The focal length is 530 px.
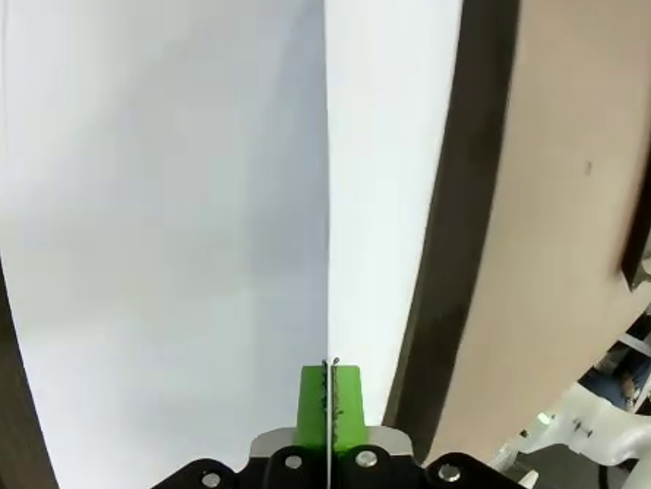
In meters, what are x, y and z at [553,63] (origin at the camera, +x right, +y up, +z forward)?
(0.164, 0.129, 0.340)

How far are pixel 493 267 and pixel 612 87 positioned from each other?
0.218 metres

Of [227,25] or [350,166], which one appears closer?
[227,25]

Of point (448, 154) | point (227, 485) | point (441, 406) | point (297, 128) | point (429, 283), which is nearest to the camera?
point (227, 485)

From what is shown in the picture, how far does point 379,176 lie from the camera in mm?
257

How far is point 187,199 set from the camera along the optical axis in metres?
0.193

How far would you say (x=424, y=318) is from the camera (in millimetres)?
327

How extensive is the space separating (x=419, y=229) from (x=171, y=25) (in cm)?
18.1

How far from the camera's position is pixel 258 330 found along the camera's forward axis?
242 mm

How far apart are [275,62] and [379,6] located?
6.0 centimetres

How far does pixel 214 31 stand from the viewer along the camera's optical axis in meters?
0.174

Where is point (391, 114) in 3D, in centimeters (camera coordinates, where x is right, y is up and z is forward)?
(3.2, 6.2, 24.5)

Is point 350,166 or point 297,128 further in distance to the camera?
point 350,166

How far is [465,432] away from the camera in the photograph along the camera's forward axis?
0.490 meters

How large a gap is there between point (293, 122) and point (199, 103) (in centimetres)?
4.4

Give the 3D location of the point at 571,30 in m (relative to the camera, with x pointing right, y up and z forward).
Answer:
(0.183, 0.159, 0.342)

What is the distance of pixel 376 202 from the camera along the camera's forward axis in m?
0.262

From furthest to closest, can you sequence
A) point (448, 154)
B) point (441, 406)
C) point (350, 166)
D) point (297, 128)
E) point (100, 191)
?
1. point (441, 406)
2. point (448, 154)
3. point (350, 166)
4. point (297, 128)
5. point (100, 191)

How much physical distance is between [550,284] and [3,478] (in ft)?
1.554

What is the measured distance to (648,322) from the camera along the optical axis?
2.330 meters

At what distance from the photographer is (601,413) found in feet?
2.786

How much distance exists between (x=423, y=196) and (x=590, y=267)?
0.372 meters

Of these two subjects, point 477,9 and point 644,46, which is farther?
point 644,46
